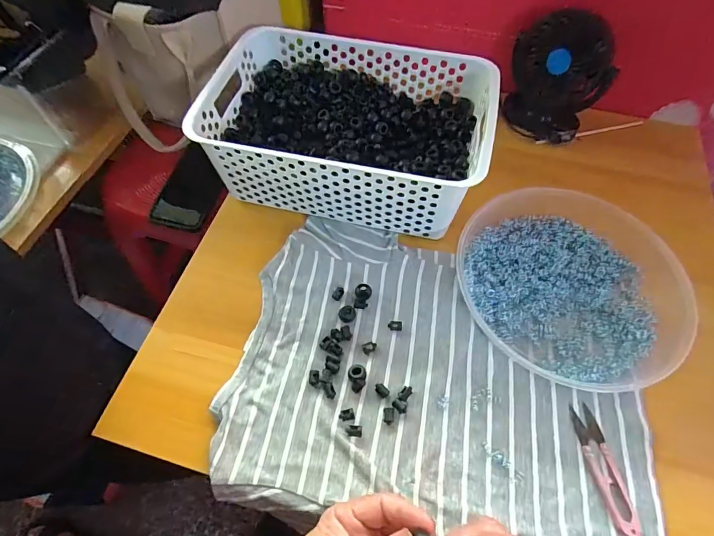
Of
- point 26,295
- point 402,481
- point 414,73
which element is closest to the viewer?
point 26,295

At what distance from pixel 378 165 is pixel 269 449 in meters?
0.31

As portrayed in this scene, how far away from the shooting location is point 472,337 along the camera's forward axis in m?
0.41

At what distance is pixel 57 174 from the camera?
1.975 ft

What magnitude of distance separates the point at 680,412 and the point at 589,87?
1.217 feet

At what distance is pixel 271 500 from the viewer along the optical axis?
341 mm

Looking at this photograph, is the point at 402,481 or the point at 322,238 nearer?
the point at 402,481

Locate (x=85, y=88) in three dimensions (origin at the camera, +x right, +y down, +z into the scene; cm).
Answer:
(-46.7, -30.8, 68.2)

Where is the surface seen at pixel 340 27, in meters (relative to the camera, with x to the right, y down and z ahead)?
(-0.024, -0.360, 0.595)

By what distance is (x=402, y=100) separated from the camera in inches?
20.01

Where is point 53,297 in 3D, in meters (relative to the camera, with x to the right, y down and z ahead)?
(-0.246, 0.024, 0.322)

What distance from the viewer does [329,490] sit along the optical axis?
13.43 inches

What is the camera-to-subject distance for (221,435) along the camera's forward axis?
1.169ft

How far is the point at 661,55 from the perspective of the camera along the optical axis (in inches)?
23.07

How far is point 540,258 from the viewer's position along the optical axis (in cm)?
43.3

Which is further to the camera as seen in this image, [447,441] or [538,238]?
[538,238]

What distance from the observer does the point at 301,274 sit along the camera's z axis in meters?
0.44

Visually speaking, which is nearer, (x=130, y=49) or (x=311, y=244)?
(x=311, y=244)

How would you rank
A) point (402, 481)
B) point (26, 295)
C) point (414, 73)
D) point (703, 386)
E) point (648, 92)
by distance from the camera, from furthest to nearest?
point (648, 92) → point (414, 73) → point (703, 386) → point (402, 481) → point (26, 295)

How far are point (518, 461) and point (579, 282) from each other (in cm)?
19.6

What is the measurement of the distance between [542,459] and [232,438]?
27.9cm

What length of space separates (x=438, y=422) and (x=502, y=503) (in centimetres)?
8.1

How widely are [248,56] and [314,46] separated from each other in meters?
0.08
